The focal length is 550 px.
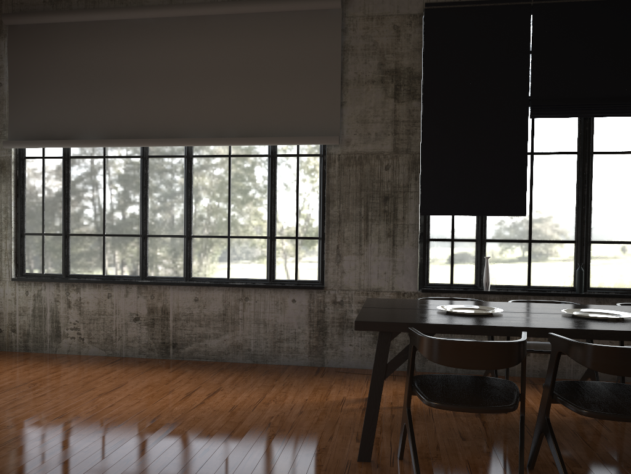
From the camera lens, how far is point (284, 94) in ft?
22.1

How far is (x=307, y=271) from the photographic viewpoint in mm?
6894

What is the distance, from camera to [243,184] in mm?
6992

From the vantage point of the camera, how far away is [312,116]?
6.70 m

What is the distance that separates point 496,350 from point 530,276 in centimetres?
361

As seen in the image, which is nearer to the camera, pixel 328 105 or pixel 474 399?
pixel 474 399

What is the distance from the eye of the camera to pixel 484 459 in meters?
3.96

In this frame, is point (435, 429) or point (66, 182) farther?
point (66, 182)

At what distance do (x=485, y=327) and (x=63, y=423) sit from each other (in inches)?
138

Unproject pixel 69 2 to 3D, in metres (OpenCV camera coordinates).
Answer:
(-3.24, -3.31, 7.18)

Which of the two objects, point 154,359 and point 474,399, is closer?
point 474,399

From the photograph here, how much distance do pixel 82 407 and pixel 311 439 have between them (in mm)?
2225

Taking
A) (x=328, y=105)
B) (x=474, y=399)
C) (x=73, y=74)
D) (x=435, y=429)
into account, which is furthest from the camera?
(x=73, y=74)

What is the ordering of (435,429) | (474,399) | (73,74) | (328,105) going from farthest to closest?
1. (73,74)
2. (328,105)
3. (435,429)
4. (474,399)

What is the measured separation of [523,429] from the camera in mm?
3563

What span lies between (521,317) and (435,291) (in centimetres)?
233

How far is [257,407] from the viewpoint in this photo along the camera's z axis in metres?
5.12

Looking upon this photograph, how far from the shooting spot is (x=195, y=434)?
14.4 ft

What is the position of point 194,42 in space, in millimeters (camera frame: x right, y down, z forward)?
(-1526, -2672, 6883)

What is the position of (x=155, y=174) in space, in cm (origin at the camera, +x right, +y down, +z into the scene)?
(-210, -104, 717)

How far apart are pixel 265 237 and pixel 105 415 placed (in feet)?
9.70

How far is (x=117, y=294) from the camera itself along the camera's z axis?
717cm

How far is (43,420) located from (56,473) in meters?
1.19
